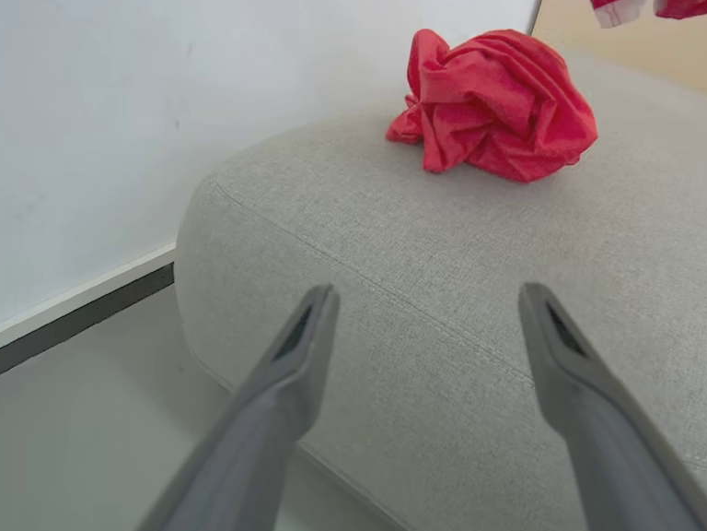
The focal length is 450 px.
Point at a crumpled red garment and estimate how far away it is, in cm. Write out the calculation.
Position in the image: (495, 104)
Endpoints: (488, 172), (504, 30)
Apparent span = √((504 - 488)² + (172 - 30)²) = 143 px
Real span ≈ 12.9 cm
Depth = focal length · real span / apparent span = 450 · 12.9 / 143 = 40.6 cm
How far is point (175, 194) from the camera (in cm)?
66.4
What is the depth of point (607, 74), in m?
0.82
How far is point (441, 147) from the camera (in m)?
0.41
